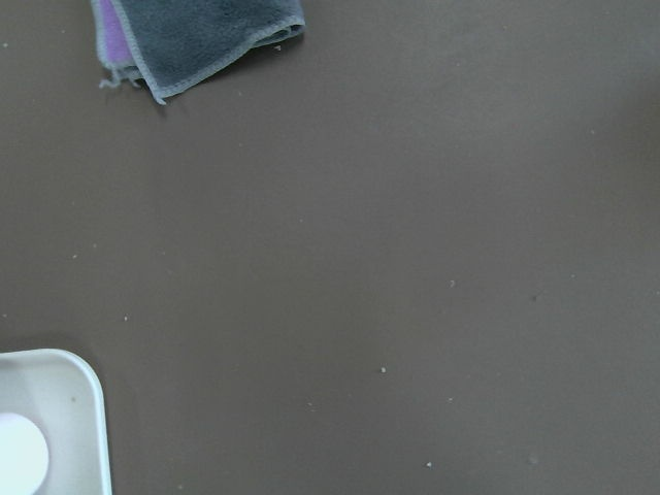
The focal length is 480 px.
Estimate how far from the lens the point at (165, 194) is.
0.304 meters
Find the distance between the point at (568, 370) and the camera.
0.275 meters
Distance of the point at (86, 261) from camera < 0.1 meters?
no
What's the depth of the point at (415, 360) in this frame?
0.284 meters
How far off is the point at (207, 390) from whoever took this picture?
0.297 meters
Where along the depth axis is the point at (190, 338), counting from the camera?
0.299 meters
